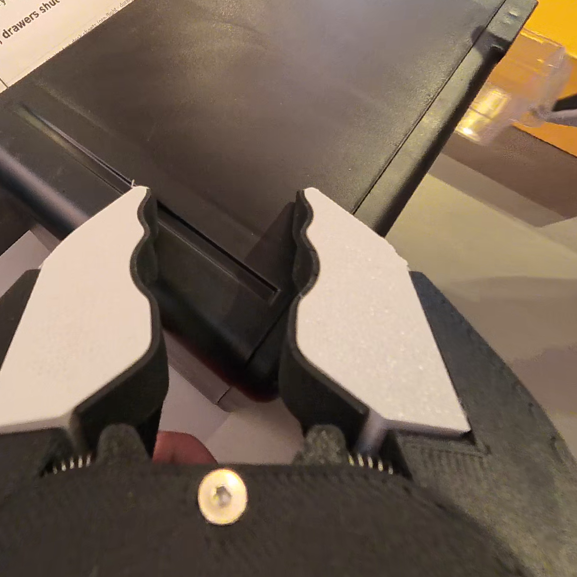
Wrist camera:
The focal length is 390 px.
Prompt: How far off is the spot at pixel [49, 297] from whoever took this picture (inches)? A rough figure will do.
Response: 3

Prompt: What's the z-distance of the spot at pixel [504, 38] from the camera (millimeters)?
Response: 193

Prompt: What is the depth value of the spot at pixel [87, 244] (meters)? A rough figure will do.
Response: 0.09

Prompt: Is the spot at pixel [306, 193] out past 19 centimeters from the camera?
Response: No.

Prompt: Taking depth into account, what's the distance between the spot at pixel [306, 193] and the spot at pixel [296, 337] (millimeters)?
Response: 58

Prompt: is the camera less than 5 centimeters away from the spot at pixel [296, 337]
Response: No.

